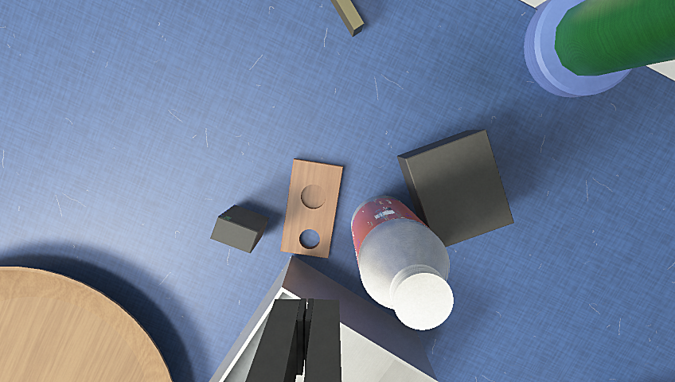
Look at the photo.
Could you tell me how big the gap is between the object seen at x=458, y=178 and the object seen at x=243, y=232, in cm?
12.7
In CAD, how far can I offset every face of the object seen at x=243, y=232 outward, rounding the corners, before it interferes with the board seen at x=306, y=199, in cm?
1.5
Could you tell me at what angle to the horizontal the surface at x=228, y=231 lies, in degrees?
0
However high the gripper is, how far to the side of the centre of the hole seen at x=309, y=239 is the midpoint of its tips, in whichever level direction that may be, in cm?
2.0
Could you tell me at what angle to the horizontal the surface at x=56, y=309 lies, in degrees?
0
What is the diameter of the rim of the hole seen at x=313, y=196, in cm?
2.2
